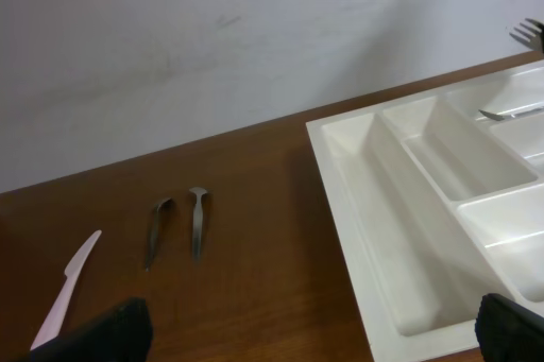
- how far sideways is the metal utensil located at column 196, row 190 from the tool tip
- My estimate is 167 millimeters to the left.
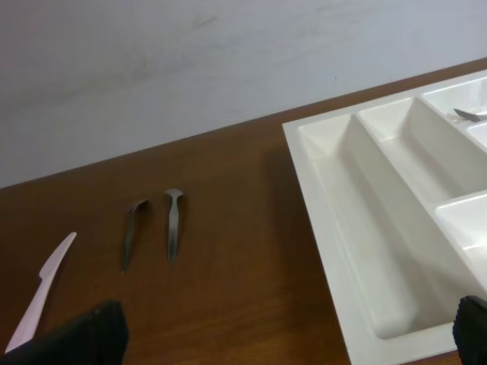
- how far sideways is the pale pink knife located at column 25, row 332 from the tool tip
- My estimate is 258 millimeters to the left.
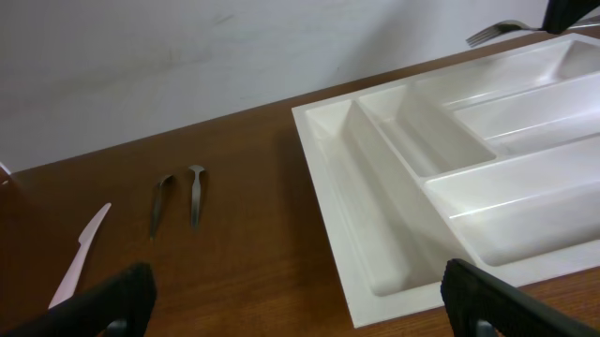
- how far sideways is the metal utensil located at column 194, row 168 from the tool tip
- My estimate is 168 millimeters to the left.
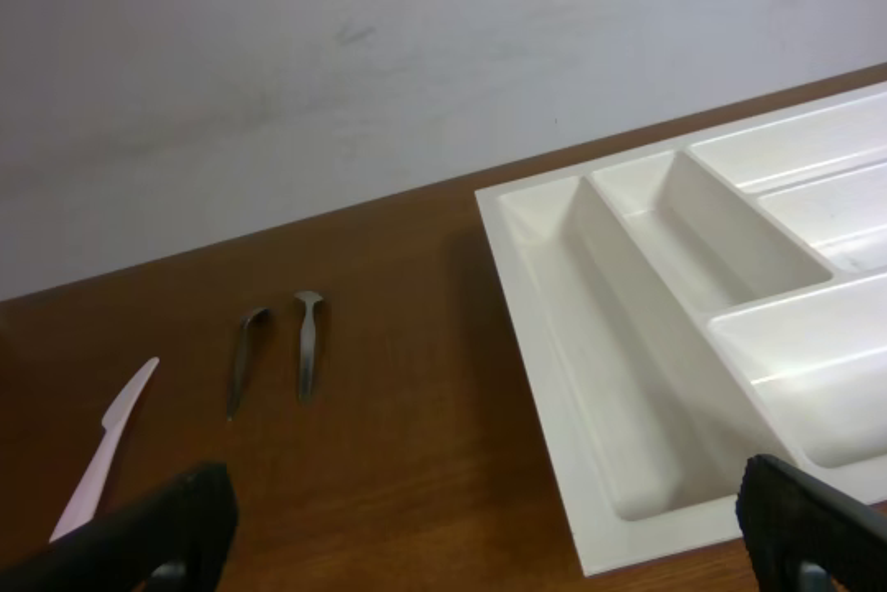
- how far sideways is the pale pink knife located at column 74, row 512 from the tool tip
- My estimate is 262 millimeters to the left.
